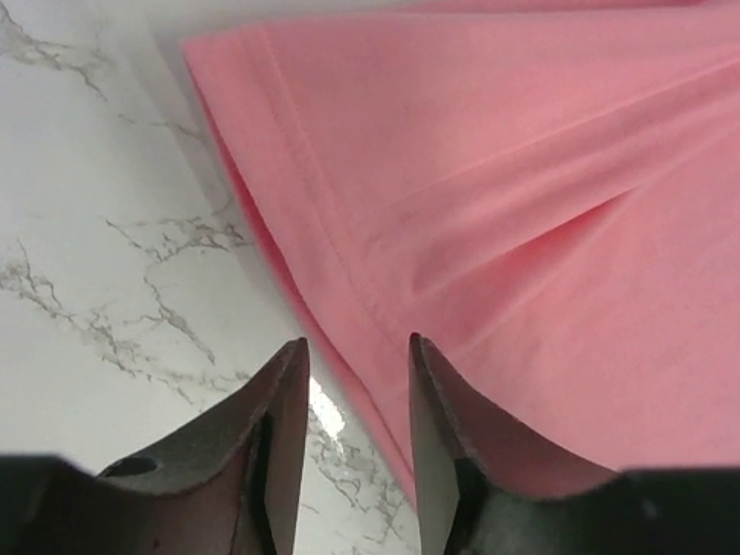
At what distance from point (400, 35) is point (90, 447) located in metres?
0.175

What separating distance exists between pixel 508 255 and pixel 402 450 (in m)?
0.083

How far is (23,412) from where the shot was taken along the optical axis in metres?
0.205

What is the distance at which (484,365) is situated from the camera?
0.226m

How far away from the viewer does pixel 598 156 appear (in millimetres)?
207

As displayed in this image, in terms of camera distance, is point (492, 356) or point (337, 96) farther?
point (492, 356)

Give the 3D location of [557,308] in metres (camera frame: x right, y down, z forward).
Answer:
(0.070, 0.012, 0.224)

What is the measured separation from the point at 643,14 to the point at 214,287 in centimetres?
16.4

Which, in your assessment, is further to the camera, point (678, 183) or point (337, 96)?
point (678, 183)

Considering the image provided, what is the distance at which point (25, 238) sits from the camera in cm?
19.0

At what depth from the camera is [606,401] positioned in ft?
0.781

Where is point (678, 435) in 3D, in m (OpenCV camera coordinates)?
(0.128, 0.066, 0.247)

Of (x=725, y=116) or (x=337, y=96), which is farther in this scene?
(x=725, y=116)

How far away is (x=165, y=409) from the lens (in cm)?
21.2

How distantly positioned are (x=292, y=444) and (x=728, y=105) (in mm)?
195

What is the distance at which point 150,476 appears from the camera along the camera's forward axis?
0.068 m

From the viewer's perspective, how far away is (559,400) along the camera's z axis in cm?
23.5

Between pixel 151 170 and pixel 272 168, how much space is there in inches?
1.57

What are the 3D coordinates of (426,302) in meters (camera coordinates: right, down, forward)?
(0.020, 0.009, 0.211)

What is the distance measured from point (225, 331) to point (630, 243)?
15.1 cm

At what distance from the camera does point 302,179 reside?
0.620ft
